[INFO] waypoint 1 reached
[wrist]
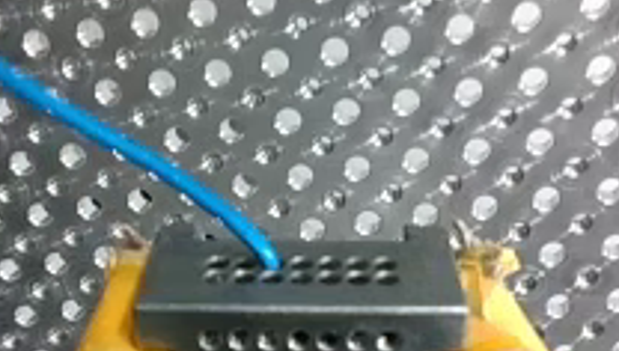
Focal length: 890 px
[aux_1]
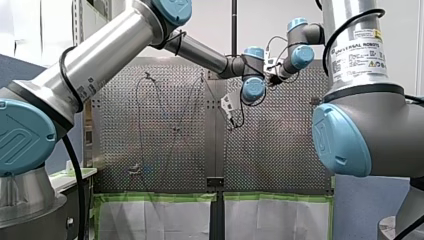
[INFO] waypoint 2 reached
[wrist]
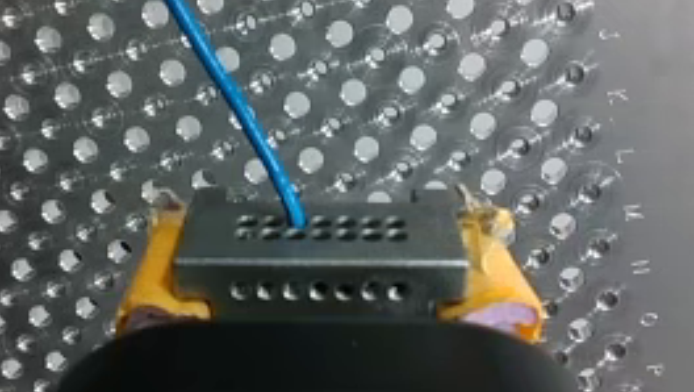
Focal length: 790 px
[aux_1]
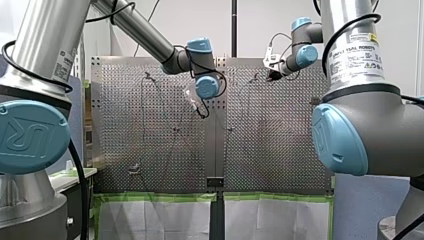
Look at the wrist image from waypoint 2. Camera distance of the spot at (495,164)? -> 28.6 cm
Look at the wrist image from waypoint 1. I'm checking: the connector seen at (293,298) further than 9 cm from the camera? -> yes
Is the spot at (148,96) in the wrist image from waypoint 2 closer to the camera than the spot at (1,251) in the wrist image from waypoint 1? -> yes
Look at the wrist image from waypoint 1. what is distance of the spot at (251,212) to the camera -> 32.0 cm
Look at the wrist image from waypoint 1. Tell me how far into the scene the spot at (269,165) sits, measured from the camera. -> 31.3 cm
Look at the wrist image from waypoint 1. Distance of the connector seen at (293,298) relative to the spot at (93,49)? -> 21.6 cm
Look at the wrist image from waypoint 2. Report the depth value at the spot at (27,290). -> 30.8 cm
